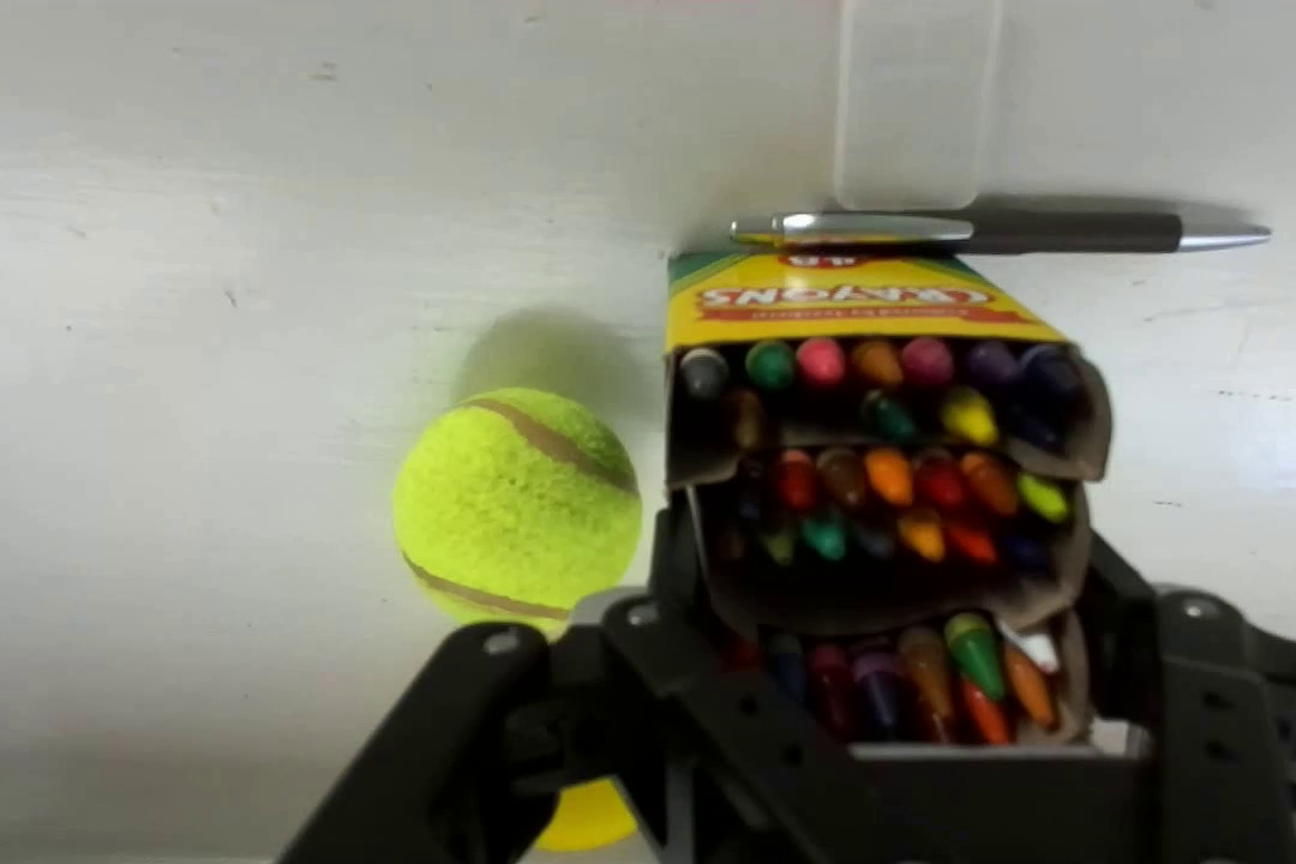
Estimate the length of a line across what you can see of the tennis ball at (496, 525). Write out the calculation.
Physical size ≈ 5.9 cm
Edge pixels: (423, 587), (610, 430)
Size in pixels = √((610 − 423)² + (587 − 430)²) = 244 px
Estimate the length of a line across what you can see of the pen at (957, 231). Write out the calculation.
Physical size ≈ 13.5 cm
Edge pixels: (732, 234), (1266, 228)
Size in pixels = √((1266 − 732)² + (234 − 228)²) = 534 px
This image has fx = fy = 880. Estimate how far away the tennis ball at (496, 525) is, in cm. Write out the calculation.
Distance from the camera = focal length × physical size ÷ size in pixels = 880 × 5.9 ÷ 244 = 21.3 cm
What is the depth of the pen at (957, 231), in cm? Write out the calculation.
Distance from the camera = focal length × physical size ÷ size in pixels = 880 × 13.5 ÷ 534 = 22.2 cm
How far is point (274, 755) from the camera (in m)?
0.315
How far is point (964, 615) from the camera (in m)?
0.144
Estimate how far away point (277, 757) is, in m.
0.316
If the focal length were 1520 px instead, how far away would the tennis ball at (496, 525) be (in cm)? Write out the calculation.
Distance from the camera = focal length × physical size ÷ size in pixels = 1520 × 5.9 ÷ 244 = 36.8 cm
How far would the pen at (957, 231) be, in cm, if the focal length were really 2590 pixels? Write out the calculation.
Distance from the camera = focal length × physical size ÷ size in pixels = 2590 × 13.5 ÷ 534 = 65.5 cm
